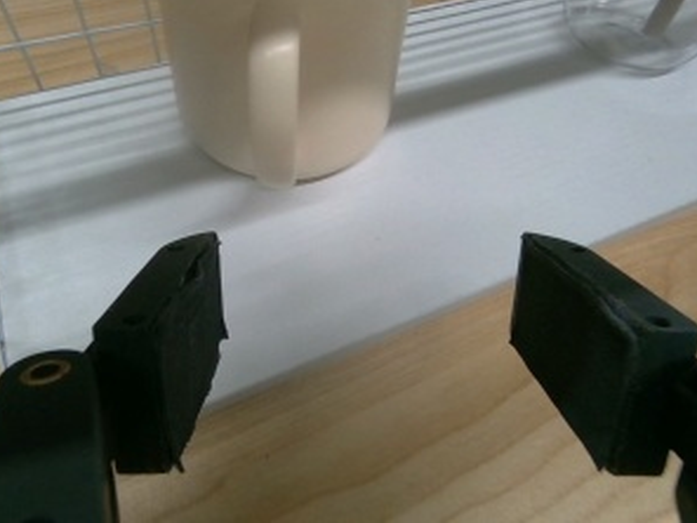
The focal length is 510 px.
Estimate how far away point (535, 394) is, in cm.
17.2
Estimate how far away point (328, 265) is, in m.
0.18
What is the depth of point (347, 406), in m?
0.17
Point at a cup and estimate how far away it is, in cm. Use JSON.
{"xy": [286, 24], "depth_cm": 11.9}
